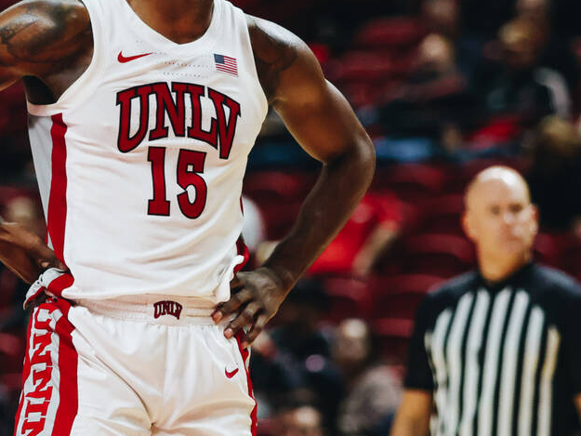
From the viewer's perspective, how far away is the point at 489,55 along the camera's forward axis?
64.2ft

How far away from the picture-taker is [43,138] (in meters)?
6.11

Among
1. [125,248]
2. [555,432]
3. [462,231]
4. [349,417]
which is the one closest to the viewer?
[125,248]

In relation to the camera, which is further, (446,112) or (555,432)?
(446,112)

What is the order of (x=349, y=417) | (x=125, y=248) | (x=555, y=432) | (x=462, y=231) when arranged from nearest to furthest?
(x=125, y=248) < (x=555, y=432) < (x=349, y=417) < (x=462, y=231)

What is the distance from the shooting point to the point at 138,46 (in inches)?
236

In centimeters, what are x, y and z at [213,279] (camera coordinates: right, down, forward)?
(-16, 13, 601)

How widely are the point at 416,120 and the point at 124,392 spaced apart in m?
13.5

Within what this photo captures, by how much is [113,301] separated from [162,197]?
248 mm

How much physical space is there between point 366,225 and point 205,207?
36.6 ft

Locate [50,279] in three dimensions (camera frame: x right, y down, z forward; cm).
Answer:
(-50, 13, 593)

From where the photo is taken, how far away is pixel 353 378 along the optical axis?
47.4 ft

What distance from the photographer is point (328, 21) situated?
2364 cm

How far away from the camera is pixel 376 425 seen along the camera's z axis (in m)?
13.8

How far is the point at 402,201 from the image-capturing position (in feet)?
58.4

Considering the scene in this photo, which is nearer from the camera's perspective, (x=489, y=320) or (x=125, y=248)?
(x=125, y=248)

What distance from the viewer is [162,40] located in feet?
19.9

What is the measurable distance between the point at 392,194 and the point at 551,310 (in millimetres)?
9086

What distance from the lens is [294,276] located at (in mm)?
6499

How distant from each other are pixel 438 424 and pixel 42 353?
3146mm

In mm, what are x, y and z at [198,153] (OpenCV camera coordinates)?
(-195, -136, 5985)

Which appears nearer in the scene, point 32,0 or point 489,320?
point 32,0

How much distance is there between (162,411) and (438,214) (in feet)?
37.4
